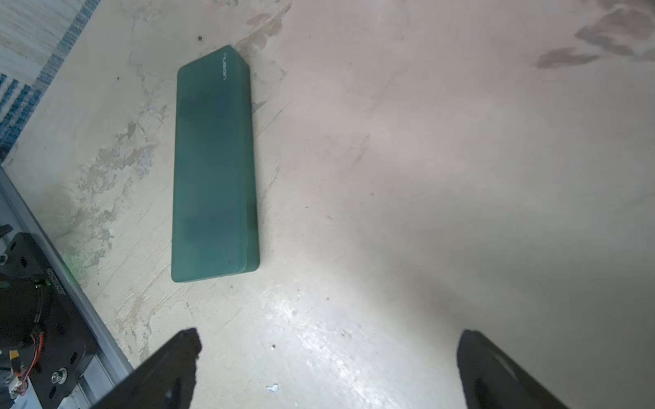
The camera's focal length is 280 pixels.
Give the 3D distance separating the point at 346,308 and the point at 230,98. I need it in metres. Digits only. 0.196
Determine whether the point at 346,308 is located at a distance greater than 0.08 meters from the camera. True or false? true
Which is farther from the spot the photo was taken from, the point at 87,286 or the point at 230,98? point at 87,286
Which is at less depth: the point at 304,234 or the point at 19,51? point at 304,234
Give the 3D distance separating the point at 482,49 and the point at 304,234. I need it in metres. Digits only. 0.189
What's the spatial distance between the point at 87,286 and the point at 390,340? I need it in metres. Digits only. 0.317
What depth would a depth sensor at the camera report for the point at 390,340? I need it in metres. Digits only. 0.187
